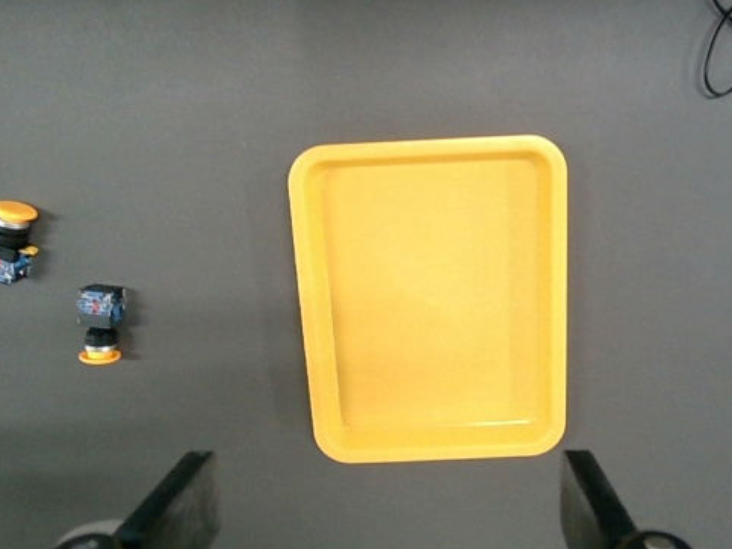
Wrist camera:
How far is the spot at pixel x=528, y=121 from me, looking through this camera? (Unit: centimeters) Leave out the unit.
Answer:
55.9
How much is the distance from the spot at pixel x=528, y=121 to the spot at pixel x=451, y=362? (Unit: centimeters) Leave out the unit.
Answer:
26.1
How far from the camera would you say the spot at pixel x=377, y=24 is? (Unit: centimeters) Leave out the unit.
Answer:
55.3
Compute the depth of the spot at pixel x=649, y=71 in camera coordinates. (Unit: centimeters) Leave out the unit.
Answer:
53.6
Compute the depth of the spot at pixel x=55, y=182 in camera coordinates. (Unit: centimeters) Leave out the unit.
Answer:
62.4
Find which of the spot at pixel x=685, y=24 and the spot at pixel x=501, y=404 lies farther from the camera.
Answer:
spot at pixel x=501, y=404
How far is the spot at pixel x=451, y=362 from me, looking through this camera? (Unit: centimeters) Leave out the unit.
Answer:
62.5
